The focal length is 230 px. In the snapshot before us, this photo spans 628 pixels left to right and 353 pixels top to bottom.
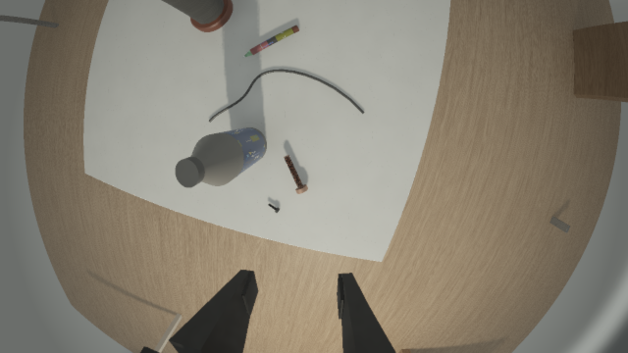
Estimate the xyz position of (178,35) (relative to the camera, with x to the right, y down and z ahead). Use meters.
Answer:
(-0.286, -0.297, 0.349)

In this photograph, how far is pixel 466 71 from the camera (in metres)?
1.09

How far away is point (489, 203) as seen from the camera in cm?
131.1

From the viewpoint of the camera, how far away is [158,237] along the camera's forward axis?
148.3 centimetres

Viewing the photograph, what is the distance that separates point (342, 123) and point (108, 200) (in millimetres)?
2194

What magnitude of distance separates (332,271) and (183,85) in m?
1.44

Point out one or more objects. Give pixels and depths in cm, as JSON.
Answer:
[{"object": "bottle", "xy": [221, 157], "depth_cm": 23.9}, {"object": "marker", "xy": [272, 40], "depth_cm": 34.3}, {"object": "bolt", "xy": [295, 176], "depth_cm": 40.4}]

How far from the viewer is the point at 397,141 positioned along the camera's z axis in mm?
396

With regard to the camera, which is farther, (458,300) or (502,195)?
(458,300)

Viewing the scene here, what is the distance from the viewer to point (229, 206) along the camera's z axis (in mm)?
442

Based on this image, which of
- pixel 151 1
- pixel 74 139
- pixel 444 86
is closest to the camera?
pixel 151 1

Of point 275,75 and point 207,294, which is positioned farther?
point 207,294

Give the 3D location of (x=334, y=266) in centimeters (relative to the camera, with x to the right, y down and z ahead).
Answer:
(13.9, 61.9, 146.5)

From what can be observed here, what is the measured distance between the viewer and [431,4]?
1.039 feet

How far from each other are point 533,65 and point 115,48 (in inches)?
94.23

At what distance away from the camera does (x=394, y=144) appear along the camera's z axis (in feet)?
1.30

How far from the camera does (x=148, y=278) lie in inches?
64.26

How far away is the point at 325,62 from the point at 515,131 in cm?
166.9
